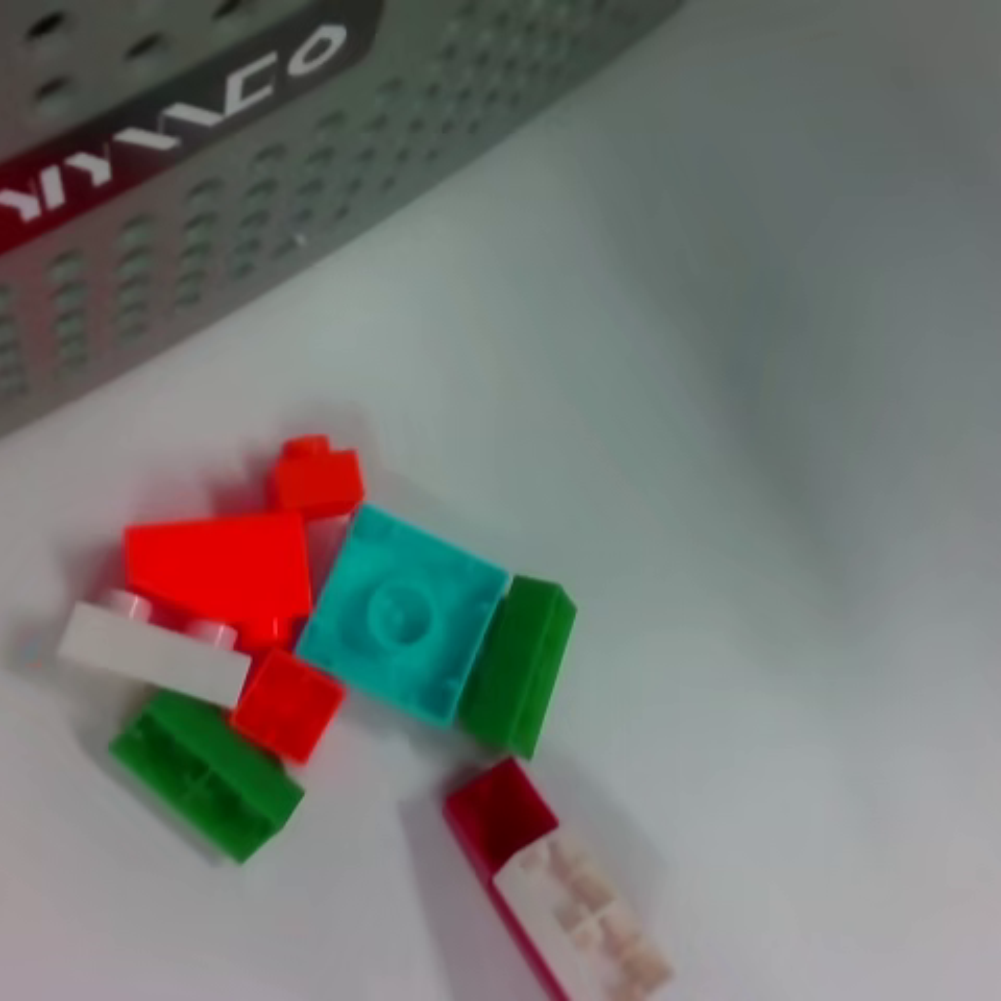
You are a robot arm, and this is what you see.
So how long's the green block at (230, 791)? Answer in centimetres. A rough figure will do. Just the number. 3
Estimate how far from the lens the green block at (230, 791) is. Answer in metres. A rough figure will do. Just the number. 0.22
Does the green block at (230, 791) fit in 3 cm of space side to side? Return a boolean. True
